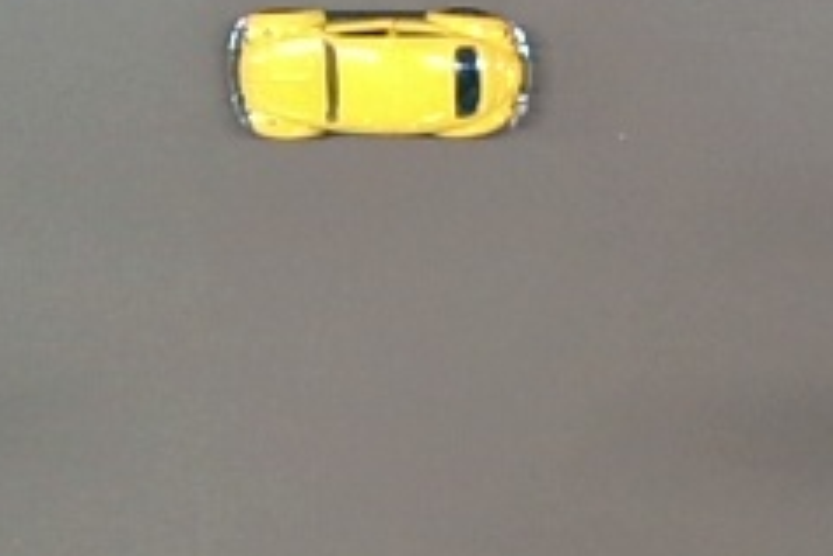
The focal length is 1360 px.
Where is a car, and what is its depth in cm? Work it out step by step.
Location: (446, 75)
Endpoints: (232, 73), (533, 73)
Span in the image = 533 − 232 = 301 px
Physical span ≈ 11.1 cm
Distance = focal length × physical span / span in the image = 1360 × 11.1 / 301 = 50.2 cm
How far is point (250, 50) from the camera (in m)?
0.494
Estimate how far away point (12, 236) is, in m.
0.533
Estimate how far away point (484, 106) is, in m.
0.501
